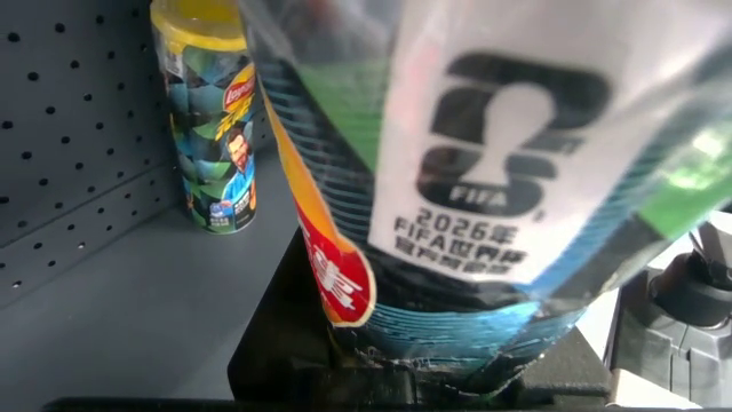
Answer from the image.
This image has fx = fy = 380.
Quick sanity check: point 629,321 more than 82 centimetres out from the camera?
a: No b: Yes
a
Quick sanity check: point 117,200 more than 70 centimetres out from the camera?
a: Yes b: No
b
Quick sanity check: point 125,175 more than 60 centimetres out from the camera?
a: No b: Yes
a
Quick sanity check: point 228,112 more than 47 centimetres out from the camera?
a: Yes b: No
b
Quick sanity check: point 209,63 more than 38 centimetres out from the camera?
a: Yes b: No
b
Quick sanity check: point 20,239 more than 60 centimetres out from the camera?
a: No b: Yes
a
